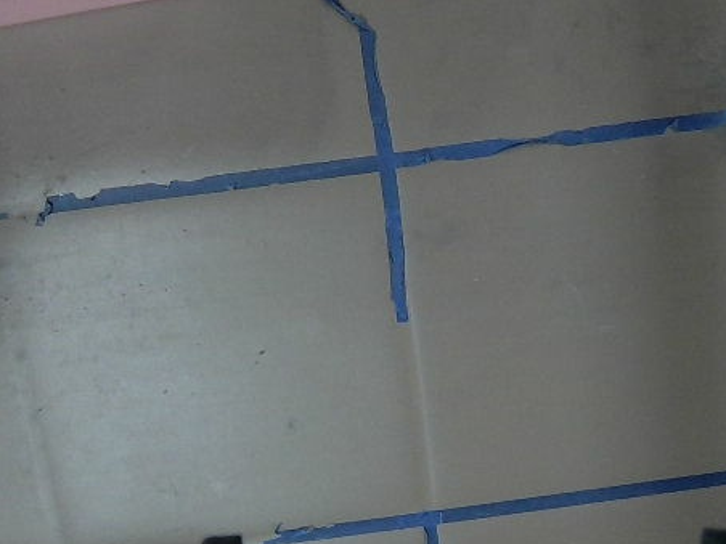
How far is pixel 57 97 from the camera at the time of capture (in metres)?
0.46

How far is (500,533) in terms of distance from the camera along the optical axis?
503mm

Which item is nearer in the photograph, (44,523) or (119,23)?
(119,23)

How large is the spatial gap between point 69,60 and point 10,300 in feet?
0.51

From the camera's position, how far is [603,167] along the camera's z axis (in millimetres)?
456

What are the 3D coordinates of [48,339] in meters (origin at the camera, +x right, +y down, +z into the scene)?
(-0.198, 0.043, 0.486)

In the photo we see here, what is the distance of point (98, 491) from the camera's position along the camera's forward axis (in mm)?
505

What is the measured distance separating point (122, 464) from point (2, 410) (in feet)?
0.27

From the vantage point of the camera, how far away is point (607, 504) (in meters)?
0.50

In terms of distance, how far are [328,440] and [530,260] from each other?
0.584 feet

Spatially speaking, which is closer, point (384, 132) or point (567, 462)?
point (384, 132)

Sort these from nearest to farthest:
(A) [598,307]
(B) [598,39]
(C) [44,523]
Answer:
(B) [598,39] → (A) [598,307] → (C) [44,523]

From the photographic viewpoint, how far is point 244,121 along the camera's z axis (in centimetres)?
45.8

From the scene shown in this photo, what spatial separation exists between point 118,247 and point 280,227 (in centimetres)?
10.1

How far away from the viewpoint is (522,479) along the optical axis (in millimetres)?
495

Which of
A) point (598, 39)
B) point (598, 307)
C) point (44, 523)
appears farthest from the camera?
point (44, 523)

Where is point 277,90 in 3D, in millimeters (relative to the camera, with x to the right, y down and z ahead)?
(-51, -110, 454)

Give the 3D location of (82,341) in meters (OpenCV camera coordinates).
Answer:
(-0.177, 0.044, 0.486)

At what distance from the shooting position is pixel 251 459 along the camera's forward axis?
19.60 inches

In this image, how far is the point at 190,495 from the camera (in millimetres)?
503

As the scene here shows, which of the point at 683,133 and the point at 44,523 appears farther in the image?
the point at 44,523

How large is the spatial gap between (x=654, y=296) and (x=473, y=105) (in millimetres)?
171

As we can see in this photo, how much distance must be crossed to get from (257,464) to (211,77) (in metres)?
0.25
